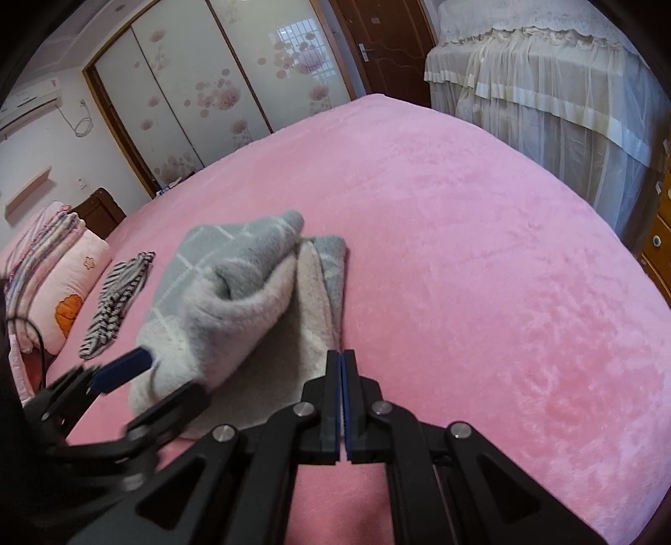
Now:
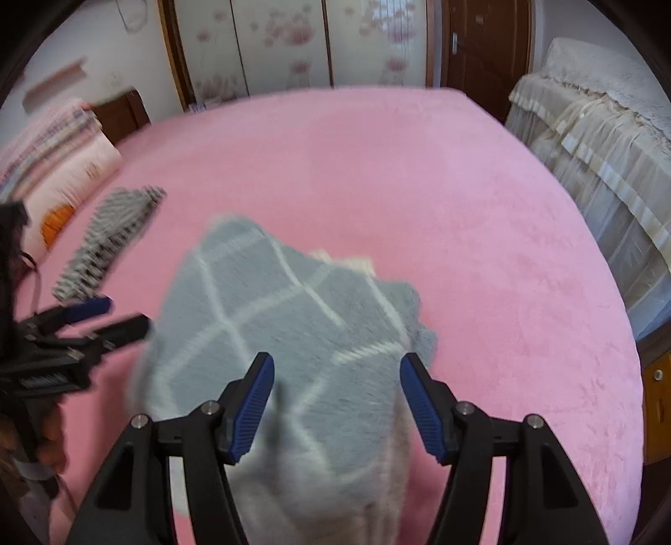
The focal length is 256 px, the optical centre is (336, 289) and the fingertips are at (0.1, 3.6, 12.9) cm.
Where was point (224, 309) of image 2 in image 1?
[190, 263]
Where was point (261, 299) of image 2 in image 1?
[212, 251]
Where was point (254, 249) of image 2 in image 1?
[204, 232]
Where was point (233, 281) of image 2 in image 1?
[194, 251]
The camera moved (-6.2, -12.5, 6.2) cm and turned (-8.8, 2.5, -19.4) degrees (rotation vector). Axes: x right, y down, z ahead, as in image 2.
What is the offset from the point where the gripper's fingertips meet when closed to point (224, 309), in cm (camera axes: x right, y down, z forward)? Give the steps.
In image 1: (190, 263)
Lens distortion: too large to triangulate
Estimated depth ≈ 16.0 cm
Right of the camera ≈ -7.6 cm
Down from the camera ≈ 1.4 cm
From the fingertips = (right, down, depth) - fingertips = (-7.6, 1.4, 16.0) - (0.1, 3.6, 12.9) = (-7.7, -2.2, 3.1) cm
Is that point where the fingertips would close? no
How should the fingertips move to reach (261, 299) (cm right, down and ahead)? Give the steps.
In image 1: (212, 251)
Lens distortion: too large to triangulate
Estimated depth ≈ 16.5 cm
Right of the camera ≈ -5.0 cm
Down from the camera ≈ 0.7 cm
From the fingertips = (right, down, depth) - fingertips = (-5.0, 0.7, 16.5) - (0.1, 3.6, 12.9) = (-5.1, -2.9, 3.6) cm
Is that point where the fingertips would close? no
